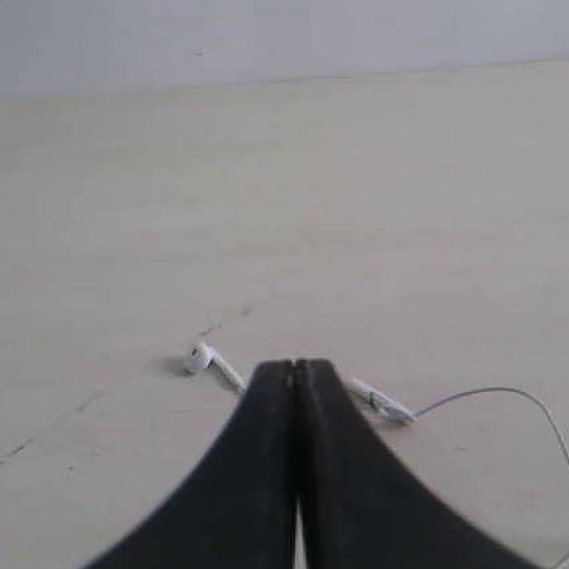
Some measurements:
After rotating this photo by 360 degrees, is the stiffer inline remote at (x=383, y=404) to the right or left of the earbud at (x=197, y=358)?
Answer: right
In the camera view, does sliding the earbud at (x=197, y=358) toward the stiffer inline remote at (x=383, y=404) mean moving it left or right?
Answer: right
